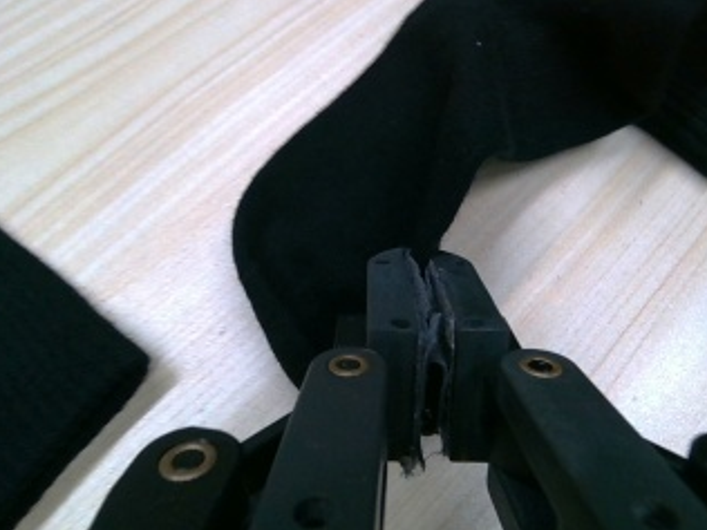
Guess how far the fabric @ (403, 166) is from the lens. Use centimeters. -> around 13.1 cm
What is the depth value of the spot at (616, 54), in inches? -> around 5.3 in
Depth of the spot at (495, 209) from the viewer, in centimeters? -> around 13.4 cm
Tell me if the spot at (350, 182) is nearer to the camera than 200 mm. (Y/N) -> Y
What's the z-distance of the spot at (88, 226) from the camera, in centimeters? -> around 14.2 cm
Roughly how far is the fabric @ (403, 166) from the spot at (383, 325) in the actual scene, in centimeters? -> around 6.5 cm
